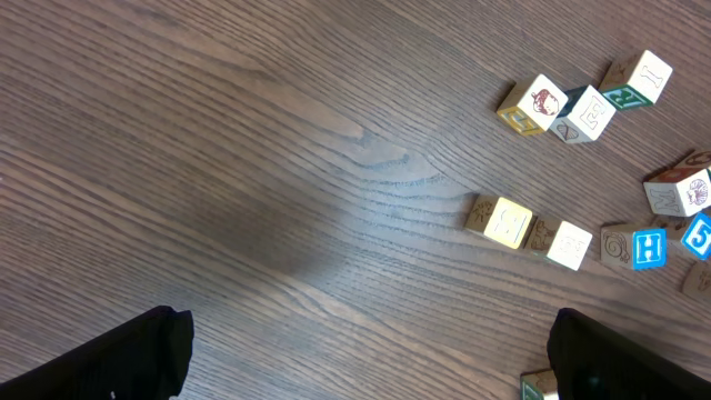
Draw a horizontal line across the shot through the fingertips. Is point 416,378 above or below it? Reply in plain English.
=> In the shot, point 416,378 is below the fingertips.
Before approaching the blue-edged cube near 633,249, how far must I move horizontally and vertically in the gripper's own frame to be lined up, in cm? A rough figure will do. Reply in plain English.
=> Move the gripper 22 cm right and 9 cm down.
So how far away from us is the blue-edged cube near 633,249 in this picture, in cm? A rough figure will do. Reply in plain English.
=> 28 cm or so.
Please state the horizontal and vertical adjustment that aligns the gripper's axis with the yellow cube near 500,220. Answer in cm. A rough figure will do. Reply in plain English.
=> The in-plane displacement from the gripper axis to the yellow cube near 500,220 amounts to 10 cm right and 5 cm down.
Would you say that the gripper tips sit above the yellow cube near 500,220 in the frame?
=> No.
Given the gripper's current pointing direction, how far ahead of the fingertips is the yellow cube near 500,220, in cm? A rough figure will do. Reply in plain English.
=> 16 cm in the pointing direction.
